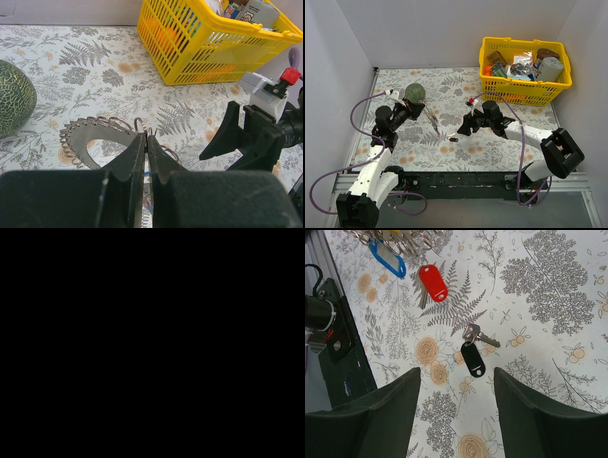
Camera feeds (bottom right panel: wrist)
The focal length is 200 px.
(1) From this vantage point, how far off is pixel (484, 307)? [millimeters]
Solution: 256 millimeters
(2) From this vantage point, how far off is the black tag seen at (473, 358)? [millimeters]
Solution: 249 millimeters
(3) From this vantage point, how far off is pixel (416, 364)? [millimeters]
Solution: 295 millimeters
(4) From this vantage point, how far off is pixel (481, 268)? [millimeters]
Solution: 268 millimeters
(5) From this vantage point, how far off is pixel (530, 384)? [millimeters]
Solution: 215 millimeters
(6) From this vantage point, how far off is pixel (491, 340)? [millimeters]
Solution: 243 millimeters
